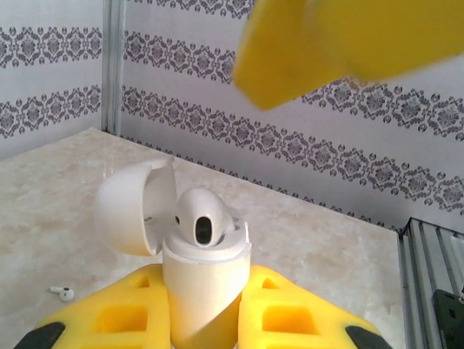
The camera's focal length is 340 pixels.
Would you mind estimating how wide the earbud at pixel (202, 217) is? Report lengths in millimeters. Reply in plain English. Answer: Width-wise, the earbud at pixel (202, 217) comes in at 13 mm.
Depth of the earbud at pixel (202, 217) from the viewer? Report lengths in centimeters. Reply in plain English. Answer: The earbud at pixel (202, 217) is at a depth of 7.4 cm.
